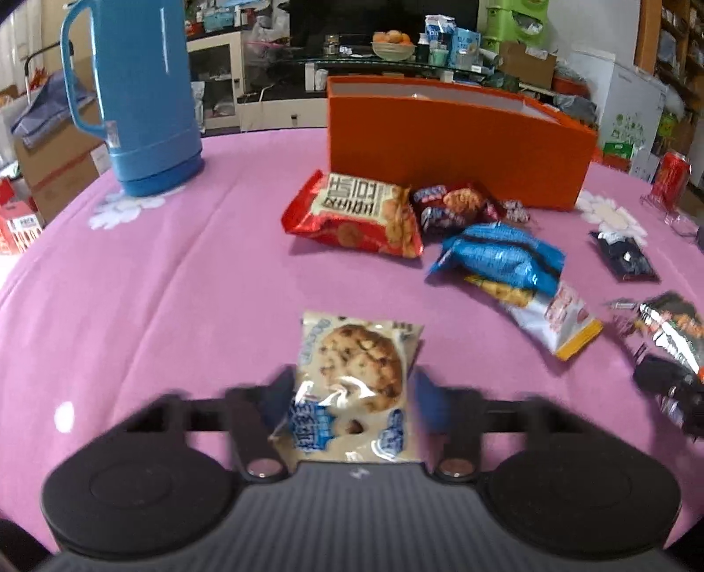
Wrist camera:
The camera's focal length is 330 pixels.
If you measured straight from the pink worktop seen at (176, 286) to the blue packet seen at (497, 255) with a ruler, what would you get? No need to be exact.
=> 0.22 meters
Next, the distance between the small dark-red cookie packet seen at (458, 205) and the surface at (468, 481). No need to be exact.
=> 0.22 meters
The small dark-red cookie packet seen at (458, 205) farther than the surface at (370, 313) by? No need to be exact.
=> 0.04 meters
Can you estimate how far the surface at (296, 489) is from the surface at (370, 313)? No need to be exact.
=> 0.15 meters
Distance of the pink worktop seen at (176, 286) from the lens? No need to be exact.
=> 0.21 meters
